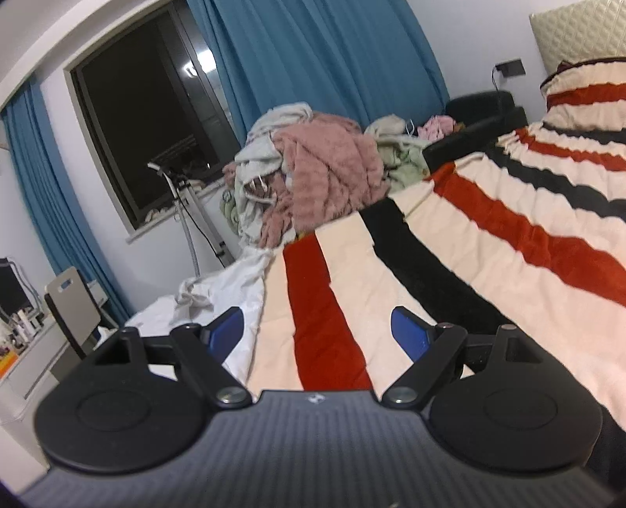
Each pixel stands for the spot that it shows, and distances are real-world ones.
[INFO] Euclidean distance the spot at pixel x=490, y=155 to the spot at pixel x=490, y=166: 2.6 inches
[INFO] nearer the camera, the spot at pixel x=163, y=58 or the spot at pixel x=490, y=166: the spot at pixel x=490, y=166
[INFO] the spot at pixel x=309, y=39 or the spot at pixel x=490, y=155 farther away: the spot at pixel x=309, y=39
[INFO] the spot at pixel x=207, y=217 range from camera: 60.7 inches
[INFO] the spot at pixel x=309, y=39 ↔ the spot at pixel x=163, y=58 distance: 39.7 inches
